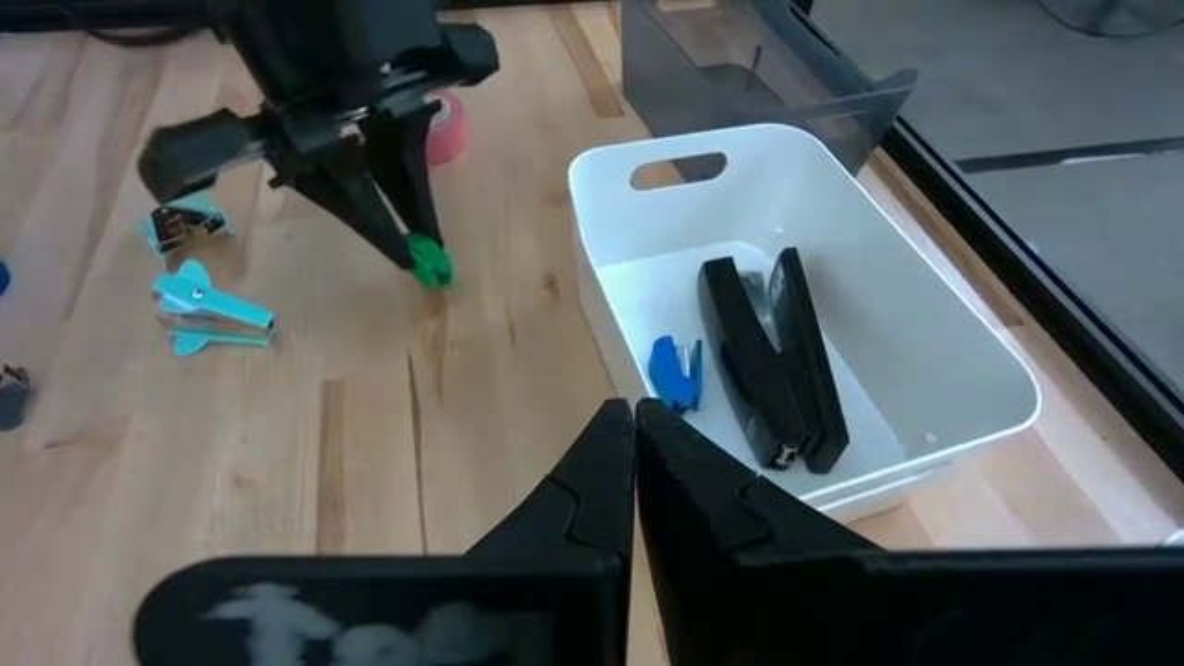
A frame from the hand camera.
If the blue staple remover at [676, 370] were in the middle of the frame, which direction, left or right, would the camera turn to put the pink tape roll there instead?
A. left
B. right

A. left

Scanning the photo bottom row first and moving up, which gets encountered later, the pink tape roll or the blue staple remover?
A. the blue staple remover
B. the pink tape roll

B. the pink tape roll

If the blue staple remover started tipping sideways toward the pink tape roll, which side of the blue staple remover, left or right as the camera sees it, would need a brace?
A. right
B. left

B. left

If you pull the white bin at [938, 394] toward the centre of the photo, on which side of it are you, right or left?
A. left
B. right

A. left

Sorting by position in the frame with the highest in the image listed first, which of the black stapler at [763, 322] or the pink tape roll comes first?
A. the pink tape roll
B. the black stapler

A. the pink tape roll

